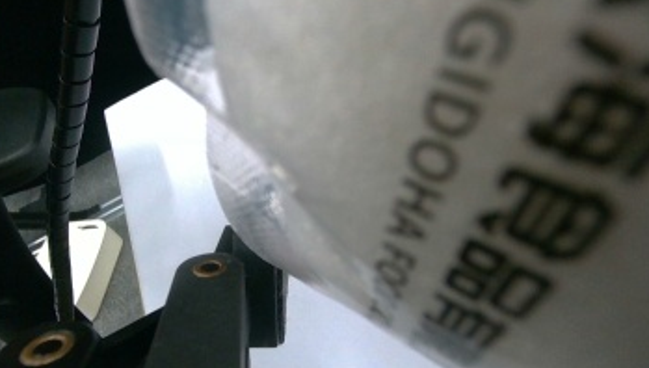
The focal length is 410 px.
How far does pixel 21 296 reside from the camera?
12.22 inches

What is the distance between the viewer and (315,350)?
202mm

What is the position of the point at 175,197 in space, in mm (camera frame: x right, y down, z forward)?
(-107, 10, 286)

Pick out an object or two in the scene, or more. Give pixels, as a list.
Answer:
- bag (475,147)

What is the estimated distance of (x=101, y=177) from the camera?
50.97 inches

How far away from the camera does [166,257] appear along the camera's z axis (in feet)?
0.85

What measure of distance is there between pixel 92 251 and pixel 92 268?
0.05 meters

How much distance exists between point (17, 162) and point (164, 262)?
100mm

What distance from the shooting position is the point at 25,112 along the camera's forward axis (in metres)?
0.24

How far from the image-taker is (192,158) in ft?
1.00

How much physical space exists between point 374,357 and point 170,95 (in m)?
0.28

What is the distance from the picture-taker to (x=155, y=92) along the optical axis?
1.201 ft

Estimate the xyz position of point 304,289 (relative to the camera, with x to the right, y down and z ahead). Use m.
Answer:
(-0.011, 0.058, 0.222)

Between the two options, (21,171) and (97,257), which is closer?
(21,171)

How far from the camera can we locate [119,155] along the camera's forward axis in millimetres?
330

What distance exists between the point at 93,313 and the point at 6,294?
820 mm
